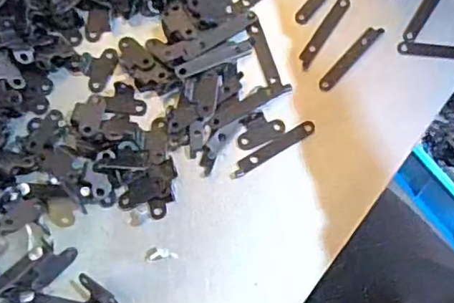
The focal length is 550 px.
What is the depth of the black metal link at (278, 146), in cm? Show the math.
Opposite edges: (232, 173), (314, 125)
Real span ≈ 5.5 cm
Span in the image = sqrt((314 - 232)^2 + (173 - 125)^2) = 95 px
Distance = focal length * real span / span in the image = 550 * 5.5 / 95 = 31.8 cm
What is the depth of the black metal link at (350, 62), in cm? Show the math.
Opposite edges: (380, 27), (321, 91)
Real span ≈ 5.2 cm
Span in the image = sqrt((380 - 321)^2 + (91 - 27)^2) = 87 px
Distance = focal length * real span / span in the image = 550 * 5.2 / 87 = 32.9 cm
